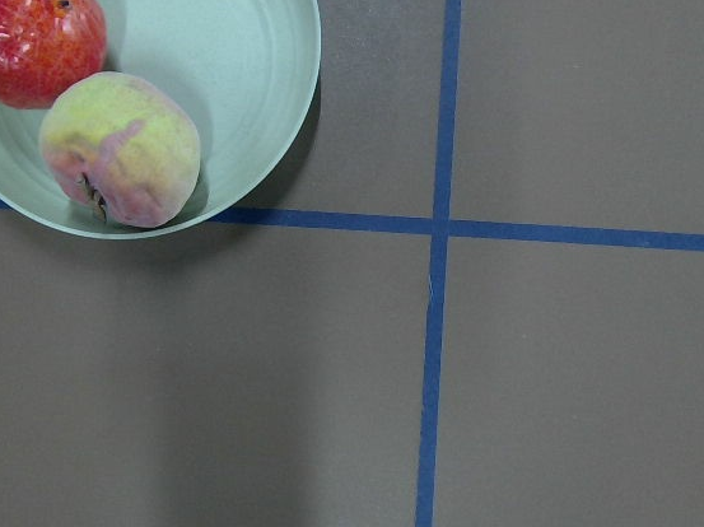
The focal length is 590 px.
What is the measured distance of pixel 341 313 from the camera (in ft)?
1.196

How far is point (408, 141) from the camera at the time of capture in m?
0.369

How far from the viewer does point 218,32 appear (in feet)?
1.191

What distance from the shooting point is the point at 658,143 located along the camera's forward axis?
37.1 cm

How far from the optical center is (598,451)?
364 mm

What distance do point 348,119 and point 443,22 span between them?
8.7 cm

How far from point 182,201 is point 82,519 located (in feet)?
0.684

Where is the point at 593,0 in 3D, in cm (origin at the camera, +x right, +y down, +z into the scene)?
(15.3, -16.7, 37.4)

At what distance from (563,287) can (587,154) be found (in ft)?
0.277

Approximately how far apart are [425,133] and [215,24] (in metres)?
0.147

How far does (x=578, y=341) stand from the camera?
36.6cm

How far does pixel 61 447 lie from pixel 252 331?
138 mm

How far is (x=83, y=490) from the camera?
35.8 centimetres

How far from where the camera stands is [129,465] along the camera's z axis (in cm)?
35.9

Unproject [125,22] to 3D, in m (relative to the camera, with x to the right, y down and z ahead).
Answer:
(-0.142, -0.151, 0.363)

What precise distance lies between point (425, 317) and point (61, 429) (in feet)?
0.773

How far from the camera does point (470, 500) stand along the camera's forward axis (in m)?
0.361

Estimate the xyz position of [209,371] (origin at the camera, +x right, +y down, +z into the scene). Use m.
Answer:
(-0.088, 0.067, 0.362)
